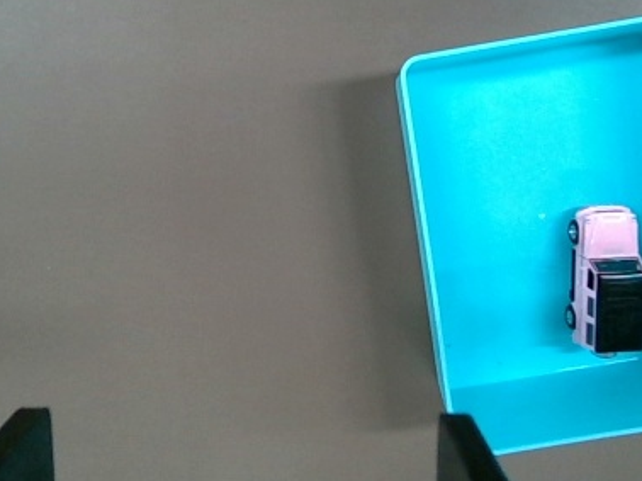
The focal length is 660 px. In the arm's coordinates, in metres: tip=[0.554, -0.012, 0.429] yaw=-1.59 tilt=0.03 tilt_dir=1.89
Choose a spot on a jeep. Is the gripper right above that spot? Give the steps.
Jeep: at (608, 277)
Going straight down, the gripper lands at: (290, 198)
Offset right in the image ≈ 0.253 m
Offset up in the image ≈ -0.058 m
Image right, in the arm's axes = (cos(yaw), sin(yaw)) = (cos(-1.59), sin(-1.59)) = (-0.019, -1.000)
Image up, in the arm's axes = (-sin(yaw), cos(yaw)) = (1.000, -0.019)
Move = offset right × image right + offset up × image up = 0.253 × (-0.019, -1.000) + (-0.058) × (1.000, -0.019) = (-0.063, -0.252) m
Goal = tip + move = (0.554, -0.012) + (-0.063, -0.252) = (0.491, -0.264) m
Length of the move = √((-0.063)² + (-0.252)²) = 0.260 m
Lined up (within 0.02 m)? 0.260 ≥ 0.02, so no
